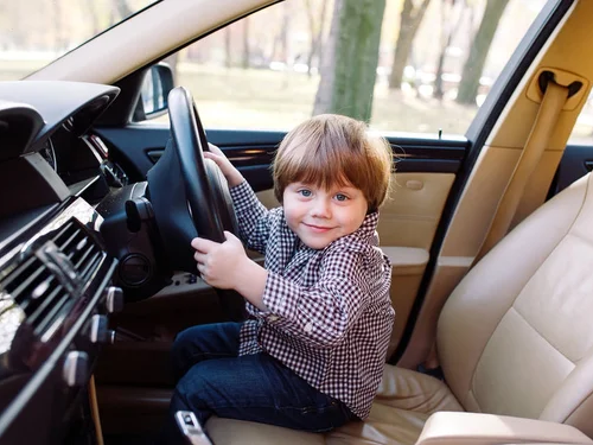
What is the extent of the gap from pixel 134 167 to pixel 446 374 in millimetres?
1130

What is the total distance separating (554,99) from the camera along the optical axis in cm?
203

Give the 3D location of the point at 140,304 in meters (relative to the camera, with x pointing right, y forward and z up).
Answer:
(-0.45, 1.84, -0.24)

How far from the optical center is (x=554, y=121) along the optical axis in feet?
6.82

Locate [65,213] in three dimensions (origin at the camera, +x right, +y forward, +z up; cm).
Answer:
(-45, 122, 2)

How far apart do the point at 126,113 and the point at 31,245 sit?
1021mm

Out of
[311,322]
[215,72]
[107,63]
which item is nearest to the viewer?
[311,322]

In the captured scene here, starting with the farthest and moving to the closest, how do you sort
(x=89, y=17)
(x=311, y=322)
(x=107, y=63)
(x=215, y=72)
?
(x=215, y=72), (x=89, y=17), (x=107, y=63), (x=311, y=322)

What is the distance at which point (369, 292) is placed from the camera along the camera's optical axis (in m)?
1.42

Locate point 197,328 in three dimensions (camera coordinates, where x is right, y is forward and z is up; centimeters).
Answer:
(-27, 172, -29)

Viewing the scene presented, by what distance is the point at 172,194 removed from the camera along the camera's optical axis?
1296 millimetres

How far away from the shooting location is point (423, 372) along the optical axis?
2188 mm

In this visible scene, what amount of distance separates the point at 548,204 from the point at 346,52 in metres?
1.35

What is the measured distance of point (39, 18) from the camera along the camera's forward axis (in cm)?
226

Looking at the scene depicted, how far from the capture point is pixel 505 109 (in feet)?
6.89

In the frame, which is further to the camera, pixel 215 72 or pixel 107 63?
pixel 215 72

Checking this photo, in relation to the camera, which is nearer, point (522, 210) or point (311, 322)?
point (311, 322)

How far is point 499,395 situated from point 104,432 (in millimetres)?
1111

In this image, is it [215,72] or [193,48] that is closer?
[193,48]

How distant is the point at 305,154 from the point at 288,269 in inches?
11.7

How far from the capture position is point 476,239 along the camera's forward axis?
7.33 feet

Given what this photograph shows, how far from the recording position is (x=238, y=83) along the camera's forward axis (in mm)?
2732

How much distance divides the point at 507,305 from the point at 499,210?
579mm
